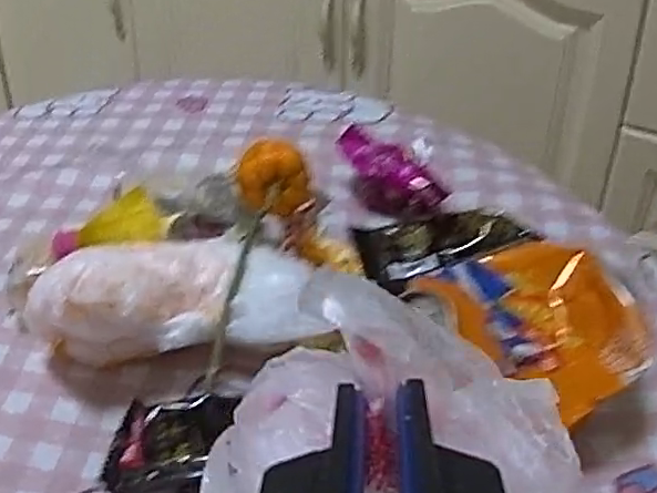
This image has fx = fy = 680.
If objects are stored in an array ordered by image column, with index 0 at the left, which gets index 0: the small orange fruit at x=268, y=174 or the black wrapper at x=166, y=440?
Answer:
The black wrapper.
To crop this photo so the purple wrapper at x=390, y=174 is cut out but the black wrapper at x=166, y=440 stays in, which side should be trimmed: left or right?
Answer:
Right.
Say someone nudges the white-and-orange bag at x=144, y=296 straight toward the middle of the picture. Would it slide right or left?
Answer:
Right.
